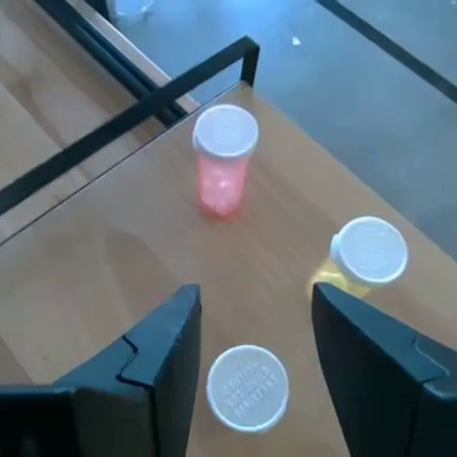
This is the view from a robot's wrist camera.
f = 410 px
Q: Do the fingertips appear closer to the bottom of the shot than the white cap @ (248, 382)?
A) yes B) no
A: B) no
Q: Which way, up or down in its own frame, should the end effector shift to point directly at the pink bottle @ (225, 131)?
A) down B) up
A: B) up
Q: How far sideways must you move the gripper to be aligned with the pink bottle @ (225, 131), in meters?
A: Left 0.010 m
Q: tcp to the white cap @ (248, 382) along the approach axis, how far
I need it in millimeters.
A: 10 mm
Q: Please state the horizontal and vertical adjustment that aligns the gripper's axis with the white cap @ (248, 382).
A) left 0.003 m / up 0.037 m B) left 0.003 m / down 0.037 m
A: B) left 0.003 m / down 0.037 m
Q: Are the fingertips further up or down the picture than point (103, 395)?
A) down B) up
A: B) up
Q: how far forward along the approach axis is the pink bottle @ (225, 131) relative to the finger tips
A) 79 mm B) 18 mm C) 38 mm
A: A) 79 mm
